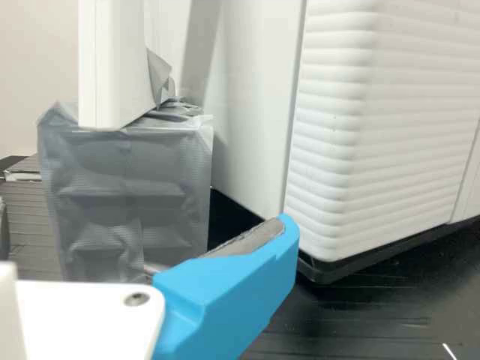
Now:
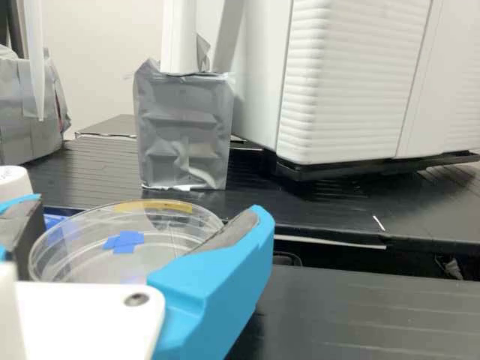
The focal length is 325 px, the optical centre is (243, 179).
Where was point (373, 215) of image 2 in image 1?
[441, 343]
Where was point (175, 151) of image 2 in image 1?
[120, 241]
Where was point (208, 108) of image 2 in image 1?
[170, 174]
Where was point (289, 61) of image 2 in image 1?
[301, 95]
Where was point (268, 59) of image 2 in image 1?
[263, 90]
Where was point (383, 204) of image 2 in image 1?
[446, 306]
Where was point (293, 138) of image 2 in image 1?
[311, 221]
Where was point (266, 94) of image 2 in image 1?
[261, 143]
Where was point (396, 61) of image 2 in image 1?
[464, 91]
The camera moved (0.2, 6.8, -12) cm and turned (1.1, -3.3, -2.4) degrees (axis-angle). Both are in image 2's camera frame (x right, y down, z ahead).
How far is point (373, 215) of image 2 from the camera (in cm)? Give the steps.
In image 1: (441, 343)
Lens distortion: small
Corrected for the turn = (441, 343) rotated by (-1.1, 3.3, 2.4) degrees = (462, 366)
Parallax in y = 366 − 215 = 151 px
Pixels from centre = 366 − 179 = 187 px
Depth = (focal length × move down − pixels from centre × move ahead) ÷ parallax = (325 × 6.8 − 187 × (-12)) ÷ 151 = (2210 − (-2244)) ÷ 151 = 4454 ÷ 151 = 29.5 cm
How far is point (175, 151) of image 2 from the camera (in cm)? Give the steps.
In image 1: (120, 241)
Lens distortion: small
Corrected for the turn = (120, 241) rotated by (-1.1, 3.3, 2.4) degrees = (138, 241)
Parallax in y = 241 − 151 = 90 px
Pixels from centre = 241 − 179 = 62 px
Depth = (focal length × move down − pixels from centre × move ahead) ÷ parallax = (325 × 6.8 − 62 × (-12)) ÷ 90 = (2210 − (-744)) ÷ 90 = 2954 ÷ 90 = 32.8 cm
